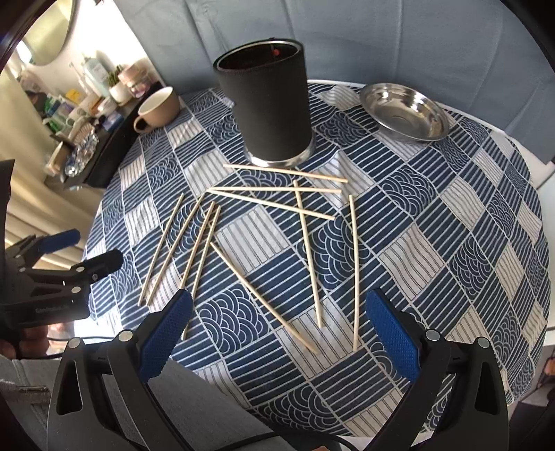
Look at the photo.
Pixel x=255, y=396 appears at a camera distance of 20 centimeters.
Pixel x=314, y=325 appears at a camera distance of 22 centimeters.
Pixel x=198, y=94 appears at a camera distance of 44 centimeters.
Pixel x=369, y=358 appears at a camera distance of 19 centimeters.
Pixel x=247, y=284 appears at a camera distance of 25 centimeters.
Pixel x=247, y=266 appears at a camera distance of 26 centimeters.
